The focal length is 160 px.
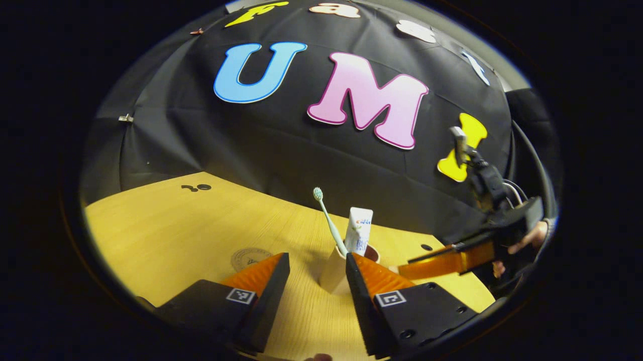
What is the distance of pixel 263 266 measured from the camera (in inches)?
4.26

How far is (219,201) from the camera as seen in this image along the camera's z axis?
16.86 inches

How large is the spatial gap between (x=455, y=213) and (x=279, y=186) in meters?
0.80

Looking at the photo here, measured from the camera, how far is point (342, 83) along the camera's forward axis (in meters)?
0.40

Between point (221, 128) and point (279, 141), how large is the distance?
0.24 m

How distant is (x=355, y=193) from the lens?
1.827ft

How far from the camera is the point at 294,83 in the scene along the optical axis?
0.41m

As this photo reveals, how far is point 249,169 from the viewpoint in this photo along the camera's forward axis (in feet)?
1.83

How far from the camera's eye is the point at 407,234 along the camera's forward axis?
1.912ft

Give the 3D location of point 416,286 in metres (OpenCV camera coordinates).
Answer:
(0.058, 0.070, 0.065)

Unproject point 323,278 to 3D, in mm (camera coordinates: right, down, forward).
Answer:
(4, 183, 232)

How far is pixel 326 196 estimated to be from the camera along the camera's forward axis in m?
0.58

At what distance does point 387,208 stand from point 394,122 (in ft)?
1.16

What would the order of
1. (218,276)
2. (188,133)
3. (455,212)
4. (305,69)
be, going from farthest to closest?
(455,212) → (188,133) → (305,69) → (218,276)

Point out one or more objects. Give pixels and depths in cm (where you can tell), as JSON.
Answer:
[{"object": "toothbrush", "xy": [329, 221]}, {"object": "cup", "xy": [335, 273], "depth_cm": 21.0}, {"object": "coaster", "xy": [250, 258], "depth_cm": 25.9}]

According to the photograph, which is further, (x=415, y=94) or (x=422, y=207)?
(x=422, y=207)

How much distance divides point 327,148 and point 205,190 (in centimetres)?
45.4

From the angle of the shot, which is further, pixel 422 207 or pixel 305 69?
pixel 422 207
